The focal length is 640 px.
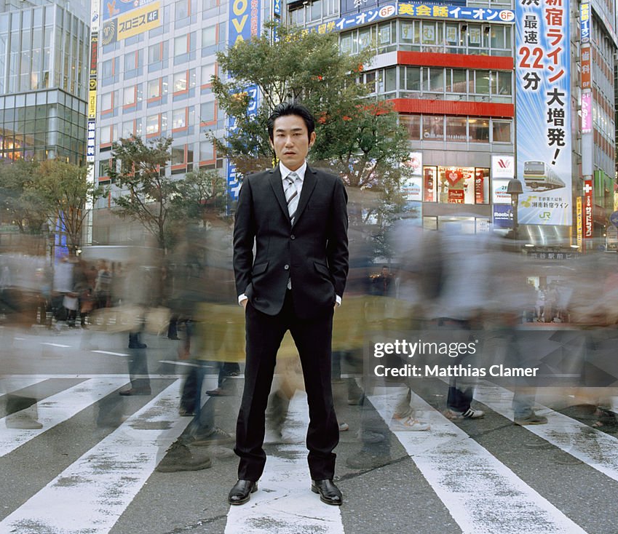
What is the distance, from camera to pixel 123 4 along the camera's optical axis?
4892cm

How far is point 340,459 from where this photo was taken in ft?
14.1

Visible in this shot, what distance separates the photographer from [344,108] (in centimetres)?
1916

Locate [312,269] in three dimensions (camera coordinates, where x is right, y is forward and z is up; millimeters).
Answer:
(18, 3263, -13)

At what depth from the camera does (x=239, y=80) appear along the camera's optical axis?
65.0 ft

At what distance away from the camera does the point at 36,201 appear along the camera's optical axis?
10836 millimetres

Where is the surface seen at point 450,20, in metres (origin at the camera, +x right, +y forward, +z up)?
(7.38, 33.32, 12.83)

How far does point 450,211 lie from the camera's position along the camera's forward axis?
32082 millimetres

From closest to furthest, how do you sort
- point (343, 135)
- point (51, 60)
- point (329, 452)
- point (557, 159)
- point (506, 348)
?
point (329, 452), point (506, 348), point (343, 135), point (557, 159), point (51, 60)

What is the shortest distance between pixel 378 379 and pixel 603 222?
981 cm

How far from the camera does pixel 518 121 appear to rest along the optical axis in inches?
1277

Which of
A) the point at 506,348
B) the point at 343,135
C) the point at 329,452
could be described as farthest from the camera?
the point at 343,135

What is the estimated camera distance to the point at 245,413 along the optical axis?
11.0 ft

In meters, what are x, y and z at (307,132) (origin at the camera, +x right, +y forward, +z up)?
(-0.01, 3.43, 0.72)

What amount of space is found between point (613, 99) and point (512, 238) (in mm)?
52639

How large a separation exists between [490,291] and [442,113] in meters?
29.7

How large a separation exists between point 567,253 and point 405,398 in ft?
6.26

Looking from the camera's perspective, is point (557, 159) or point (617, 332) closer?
point (617, 332)

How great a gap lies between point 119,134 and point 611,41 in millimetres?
37119

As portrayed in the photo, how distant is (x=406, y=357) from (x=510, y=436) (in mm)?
1139

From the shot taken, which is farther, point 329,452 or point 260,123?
point 260,123

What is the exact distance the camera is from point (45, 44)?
2448 inches

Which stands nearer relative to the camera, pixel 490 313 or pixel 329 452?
pixel 329 452
